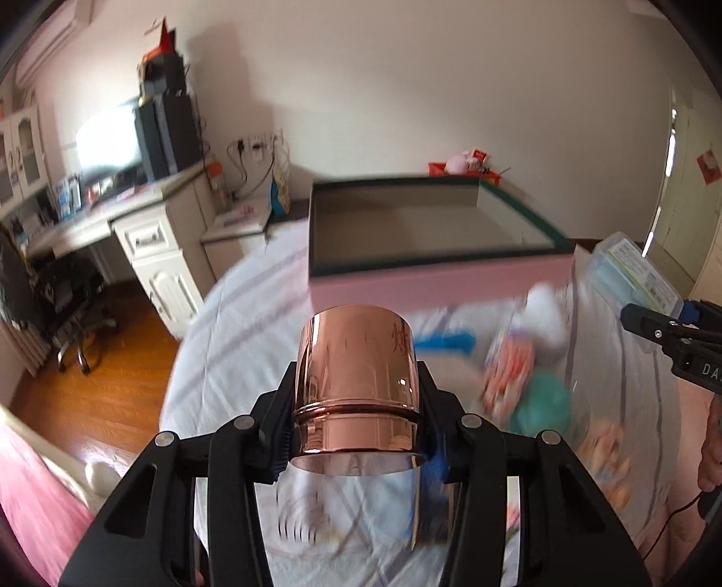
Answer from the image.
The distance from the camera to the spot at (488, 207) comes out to 39.2 cm.
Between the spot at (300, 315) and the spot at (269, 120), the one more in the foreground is the spot at (300, 315).
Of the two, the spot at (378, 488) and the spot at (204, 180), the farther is the spot at (204, 180).
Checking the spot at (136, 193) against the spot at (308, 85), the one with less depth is the spot at (136, 193).
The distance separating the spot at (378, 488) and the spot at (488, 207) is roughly 41.6 cm.
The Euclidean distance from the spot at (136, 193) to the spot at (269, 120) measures 69.7 cm.
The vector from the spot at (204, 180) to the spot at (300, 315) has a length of 116.9 cm.
